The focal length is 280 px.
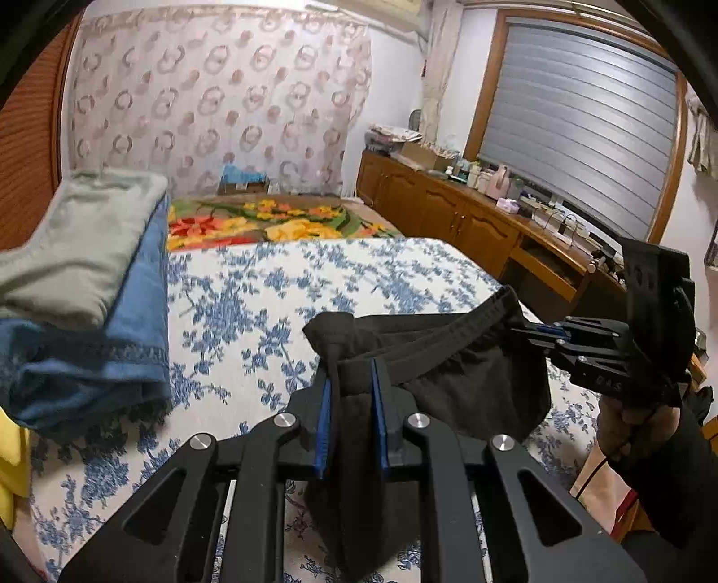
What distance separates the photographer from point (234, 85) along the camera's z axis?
1.310m

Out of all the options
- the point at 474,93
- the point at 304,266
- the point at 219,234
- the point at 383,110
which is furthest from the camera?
the point at 383,110

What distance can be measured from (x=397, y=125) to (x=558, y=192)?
1.463 meters

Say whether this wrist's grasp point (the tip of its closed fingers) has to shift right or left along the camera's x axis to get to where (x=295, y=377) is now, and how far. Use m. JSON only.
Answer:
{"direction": "left", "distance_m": 0.047}

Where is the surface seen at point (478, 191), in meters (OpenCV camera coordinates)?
(0.856, -0.746, 1.635)

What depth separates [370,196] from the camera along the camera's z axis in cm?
214.5

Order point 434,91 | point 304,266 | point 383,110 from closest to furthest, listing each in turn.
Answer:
point 304,266, point 434,91, point 383,110

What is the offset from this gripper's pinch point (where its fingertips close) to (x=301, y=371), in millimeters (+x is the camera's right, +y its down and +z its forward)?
(-43, 25, 98)

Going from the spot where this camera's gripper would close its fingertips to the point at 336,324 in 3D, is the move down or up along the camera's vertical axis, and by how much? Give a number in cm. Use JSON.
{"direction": "up", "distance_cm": 2.2}

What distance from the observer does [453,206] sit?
1507mm

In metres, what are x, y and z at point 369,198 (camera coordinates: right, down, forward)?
(0.143, -0.843, 2.173)

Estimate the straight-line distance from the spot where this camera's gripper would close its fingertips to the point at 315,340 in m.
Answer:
0.026

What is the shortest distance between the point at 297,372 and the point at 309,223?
1023mm

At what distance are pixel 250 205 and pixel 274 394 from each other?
1214 mm

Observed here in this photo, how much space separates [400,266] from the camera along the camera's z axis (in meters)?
0.422

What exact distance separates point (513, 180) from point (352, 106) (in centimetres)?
131.4

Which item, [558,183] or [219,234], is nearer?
[219,234]

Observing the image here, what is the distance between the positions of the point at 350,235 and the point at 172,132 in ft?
4.813

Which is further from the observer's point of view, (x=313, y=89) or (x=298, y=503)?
(x=313, y=89)

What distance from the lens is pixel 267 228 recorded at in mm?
1059

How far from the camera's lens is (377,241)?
1.548 ft

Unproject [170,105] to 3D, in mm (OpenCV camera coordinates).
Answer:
(-1185, -1280, 1172)

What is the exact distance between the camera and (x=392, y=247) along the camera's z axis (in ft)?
1.538

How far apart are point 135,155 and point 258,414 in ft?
6.704

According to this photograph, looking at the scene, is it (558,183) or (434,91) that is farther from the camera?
(434,91)

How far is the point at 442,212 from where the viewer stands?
1.583 meters

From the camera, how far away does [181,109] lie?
1.233 meters
